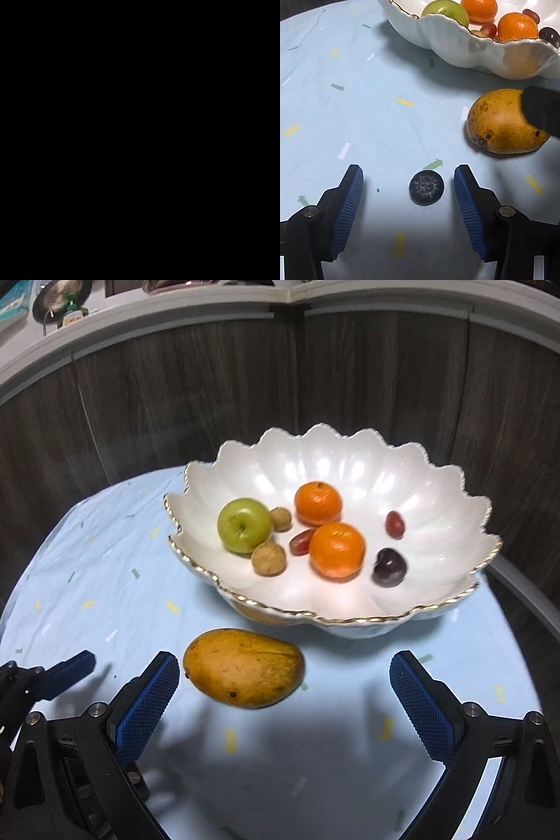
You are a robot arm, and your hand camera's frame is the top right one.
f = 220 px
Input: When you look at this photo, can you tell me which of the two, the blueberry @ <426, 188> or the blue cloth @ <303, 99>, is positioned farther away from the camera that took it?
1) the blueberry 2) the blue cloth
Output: 2
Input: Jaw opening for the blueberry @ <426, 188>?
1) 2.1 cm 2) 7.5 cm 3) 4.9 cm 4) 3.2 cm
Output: 1
